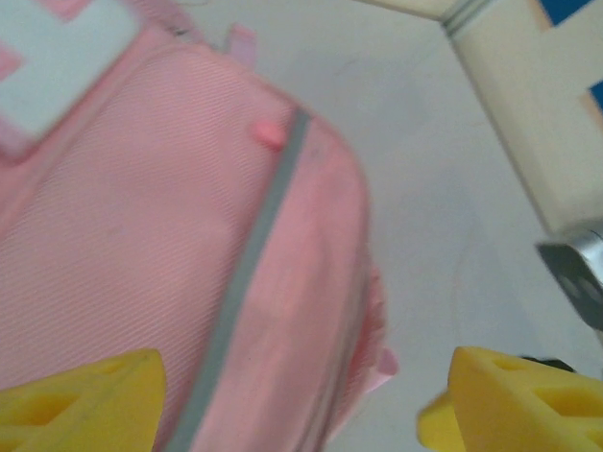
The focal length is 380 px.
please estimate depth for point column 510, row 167 The depth is 24.4 in.
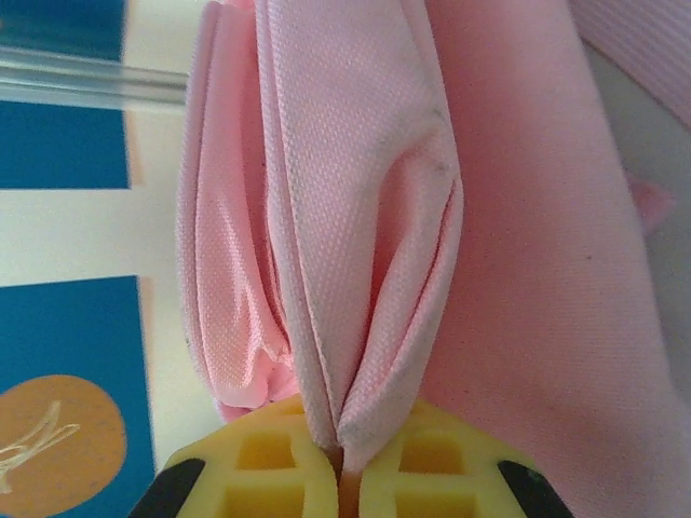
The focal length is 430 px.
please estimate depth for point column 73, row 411 The depth is 19.5 in.
